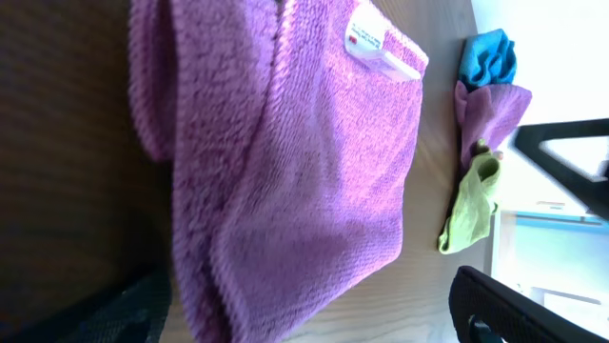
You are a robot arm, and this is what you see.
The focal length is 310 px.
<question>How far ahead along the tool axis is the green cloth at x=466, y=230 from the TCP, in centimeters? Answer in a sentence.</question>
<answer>Only counting the approach direction, the green cloth at x=466, y=230 is forward of the fingertip plane by 30.4 cm.</answer>
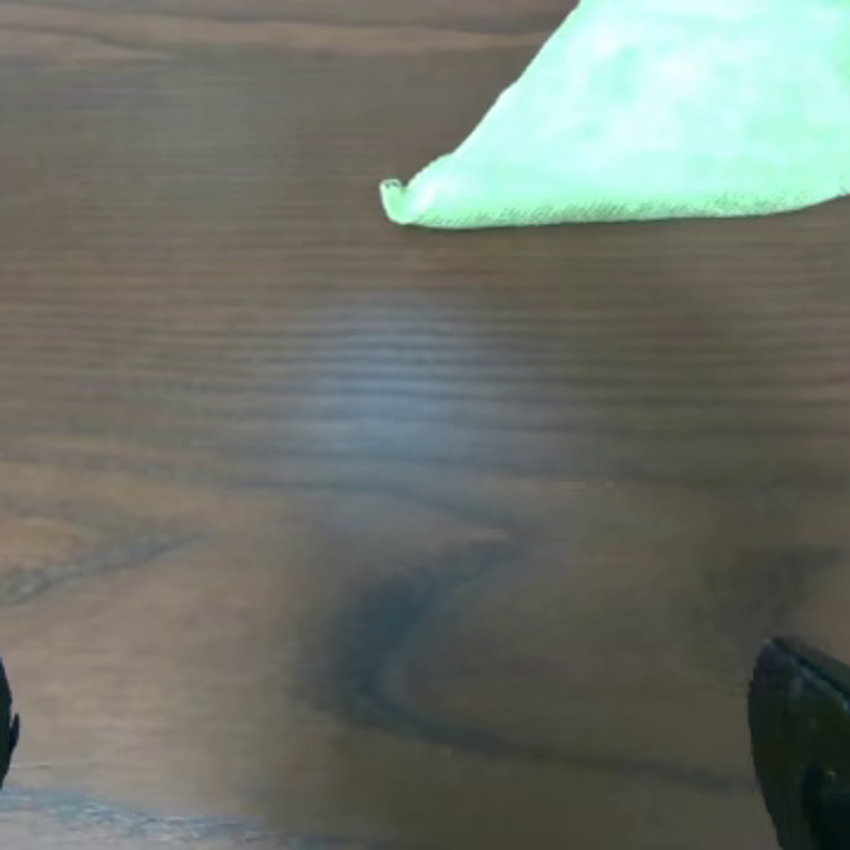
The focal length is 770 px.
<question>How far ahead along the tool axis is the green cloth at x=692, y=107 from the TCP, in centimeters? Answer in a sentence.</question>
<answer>Only counting the approach direction, the green cloth at x=692, y=107 is forward of the fingertip plane by 18.1 cm.</answer>
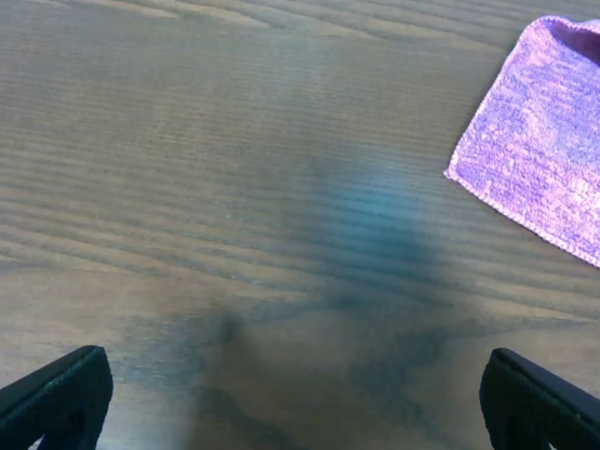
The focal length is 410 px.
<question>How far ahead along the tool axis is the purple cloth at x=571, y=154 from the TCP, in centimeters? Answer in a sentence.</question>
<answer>Only counting the approach direction, the purple cloth at x=571, y=154 is forward of the fingertip plane by 15.2 cm.</answer>
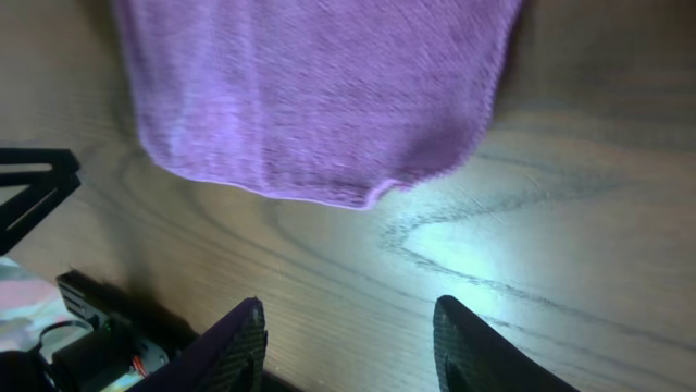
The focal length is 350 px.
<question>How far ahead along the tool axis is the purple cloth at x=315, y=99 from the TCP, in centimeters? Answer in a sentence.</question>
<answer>Only counting the approach direction, the purple cloth at x=315, y=99 is forward of the fingertip plane by 12.9 cm.</answer>
